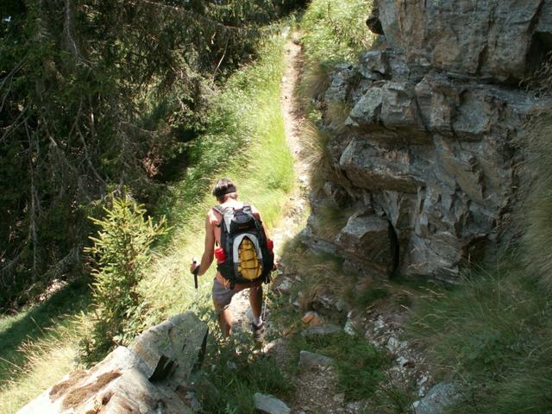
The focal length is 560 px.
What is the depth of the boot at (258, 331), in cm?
515.0
